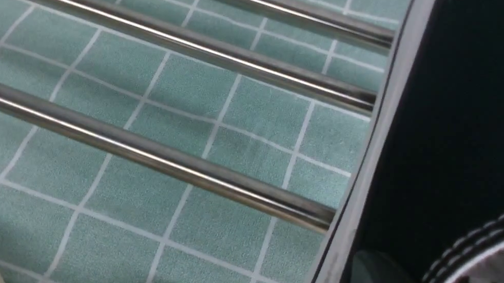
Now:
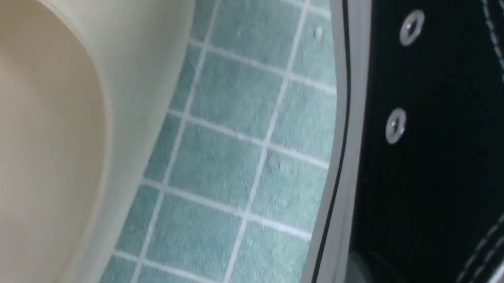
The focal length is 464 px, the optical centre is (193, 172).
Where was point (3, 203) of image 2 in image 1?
out of view
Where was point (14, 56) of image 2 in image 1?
out of view
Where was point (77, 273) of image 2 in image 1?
out of view
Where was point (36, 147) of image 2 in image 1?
out of view
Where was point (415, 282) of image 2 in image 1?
on the gripper
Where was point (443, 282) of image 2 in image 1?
on the gripper
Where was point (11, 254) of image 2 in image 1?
out of view
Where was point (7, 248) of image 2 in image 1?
out of view
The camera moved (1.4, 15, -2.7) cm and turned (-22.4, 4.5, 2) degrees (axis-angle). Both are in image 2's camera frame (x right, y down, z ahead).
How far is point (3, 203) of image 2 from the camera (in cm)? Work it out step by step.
Match in image 1: out of view, so can't triangulate
Depth by eye ≈ 23.0 cm
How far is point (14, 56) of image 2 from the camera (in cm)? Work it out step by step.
Match in image 1: out of view, so can't triangulate
Depth by eye ≈ 22.2 cm
